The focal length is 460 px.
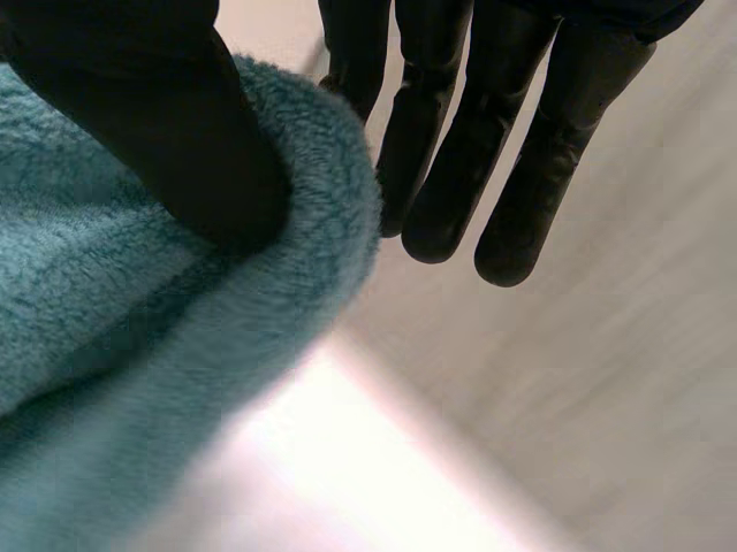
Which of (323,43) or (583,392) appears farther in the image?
(323,43)

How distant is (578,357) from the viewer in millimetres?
568

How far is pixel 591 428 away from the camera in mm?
553

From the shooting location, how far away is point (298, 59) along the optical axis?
0.82 meters

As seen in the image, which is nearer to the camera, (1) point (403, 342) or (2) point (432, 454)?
(2) point (432, 454)

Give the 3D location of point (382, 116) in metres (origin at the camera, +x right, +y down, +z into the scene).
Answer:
(0.031, -0.262, 0.762)

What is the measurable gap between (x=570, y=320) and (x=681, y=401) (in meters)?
0.14

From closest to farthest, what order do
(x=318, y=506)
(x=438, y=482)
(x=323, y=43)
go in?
1. (x=318, y=506)
2. (x=438, y=482)
3. (x=323, y=43)

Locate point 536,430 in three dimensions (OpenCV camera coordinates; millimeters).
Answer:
(223, 206, 587)

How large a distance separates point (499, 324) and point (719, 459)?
0.28 metres

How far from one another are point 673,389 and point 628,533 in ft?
0.58

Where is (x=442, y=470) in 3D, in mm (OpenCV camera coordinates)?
(90, 228, 519)

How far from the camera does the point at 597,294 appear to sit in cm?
56.3

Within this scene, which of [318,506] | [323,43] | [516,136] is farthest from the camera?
[323,43]

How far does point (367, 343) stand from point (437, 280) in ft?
0.51

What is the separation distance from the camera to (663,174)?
53.7 cm

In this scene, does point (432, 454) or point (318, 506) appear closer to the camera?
point (318, 506)

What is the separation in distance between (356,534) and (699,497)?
39.7cm

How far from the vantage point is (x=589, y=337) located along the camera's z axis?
56.4cm

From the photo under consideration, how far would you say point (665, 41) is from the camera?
0.55 m

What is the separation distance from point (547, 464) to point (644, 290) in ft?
0.81

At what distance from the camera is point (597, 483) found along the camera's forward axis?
54.4 cm

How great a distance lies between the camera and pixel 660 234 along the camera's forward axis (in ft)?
1.75
